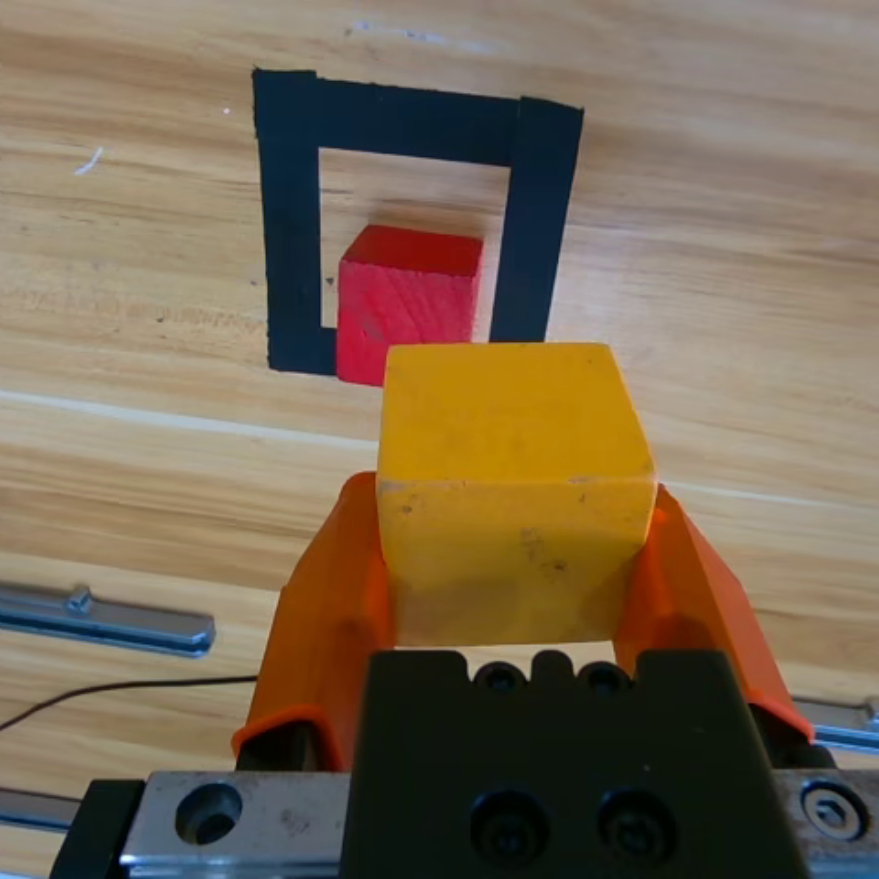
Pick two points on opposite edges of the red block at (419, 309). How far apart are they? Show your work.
True size ~ 4.0 cm
Opposite edges: (340, 302), (473, 314)
Apparent size = sqrt((473 - 340)**2 + (314 - 302)**2) = 134 px
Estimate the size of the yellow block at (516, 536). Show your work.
True size ~ 5.3 cm
Opposite edges: (516, 345), (516, 641)
Apparent size = 641 - 345 = 296 px
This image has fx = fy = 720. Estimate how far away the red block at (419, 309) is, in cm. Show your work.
Distance = focal length * true size / apparent size = 720 * 4.0 / 134 = 21.5 cm
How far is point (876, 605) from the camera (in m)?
0.310
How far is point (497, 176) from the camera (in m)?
0.229
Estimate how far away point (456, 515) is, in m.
0.110
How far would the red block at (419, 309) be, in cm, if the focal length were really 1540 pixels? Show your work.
Distance = focal length * true size / apparent size = 1540 * 4.0 / 134 = 46.0 cm
